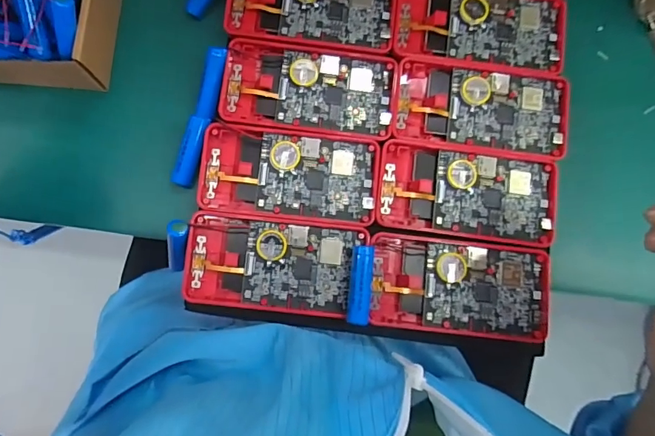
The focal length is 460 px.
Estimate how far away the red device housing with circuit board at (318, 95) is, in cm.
32.6
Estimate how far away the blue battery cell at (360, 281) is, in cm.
30.3
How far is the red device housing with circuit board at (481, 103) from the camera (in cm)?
32.9
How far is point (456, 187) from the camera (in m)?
0.314
